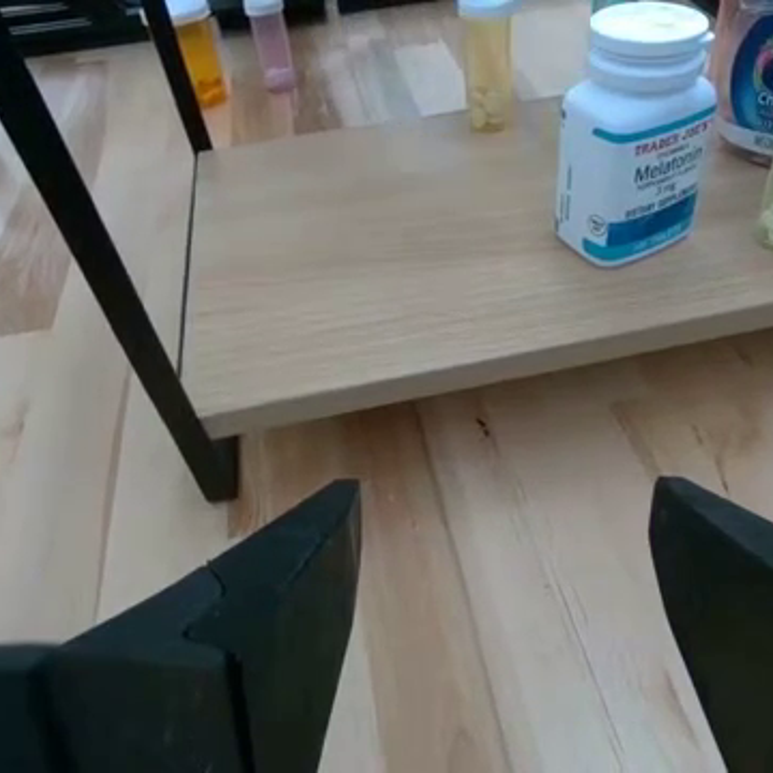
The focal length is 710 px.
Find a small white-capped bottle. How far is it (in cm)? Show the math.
Pixel: (638, 110)
Opposite edges: (561, 127), (706, 140)
Apparent size = √((706 − 561)² + (140 − 127)²) = 146 px
Real size ≈ 5.2 cm
Distance from the camera = focal length × real size / apparent size = 710 × 5.2 / 146 = 25.3 cm
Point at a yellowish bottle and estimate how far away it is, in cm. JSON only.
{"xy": [482, 67], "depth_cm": 34.5}
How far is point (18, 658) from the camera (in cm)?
3.7
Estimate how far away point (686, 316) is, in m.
0.255
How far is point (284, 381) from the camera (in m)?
0.243
